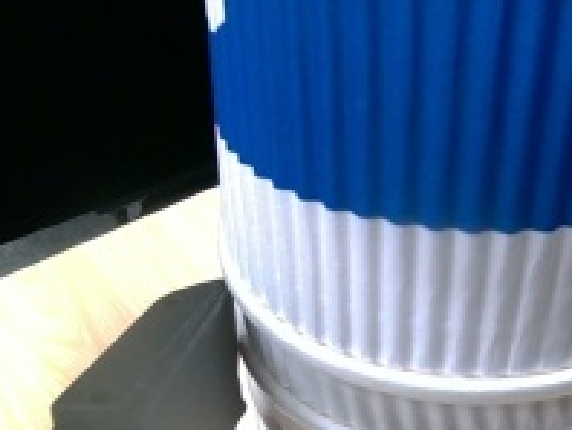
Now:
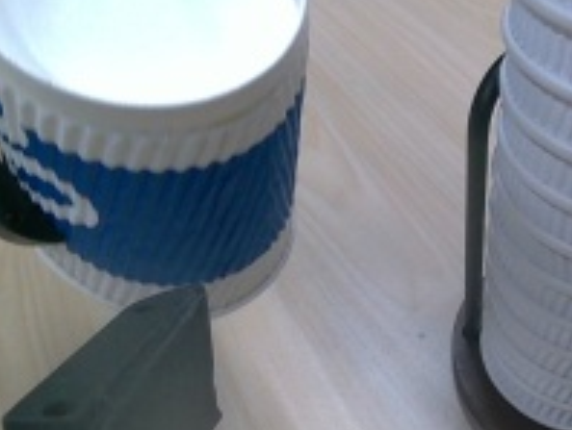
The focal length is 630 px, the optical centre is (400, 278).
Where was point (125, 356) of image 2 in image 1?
on the gripper
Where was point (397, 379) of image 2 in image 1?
out of view
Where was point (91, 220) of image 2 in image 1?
moved
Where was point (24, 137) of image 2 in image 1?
moved
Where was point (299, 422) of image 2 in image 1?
out of view
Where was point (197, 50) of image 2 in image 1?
out of view
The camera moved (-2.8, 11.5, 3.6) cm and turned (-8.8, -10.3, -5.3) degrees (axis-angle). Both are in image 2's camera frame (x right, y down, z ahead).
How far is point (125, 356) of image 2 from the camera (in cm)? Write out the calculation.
Same point in image 1: it moves with the camera, so can't triangulate
Estimated depth ≈ 7.3 cm
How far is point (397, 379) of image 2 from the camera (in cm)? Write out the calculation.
Same point in image 1: out of view, so can't triangulate
Estimated depth ≈ 26.4 cm
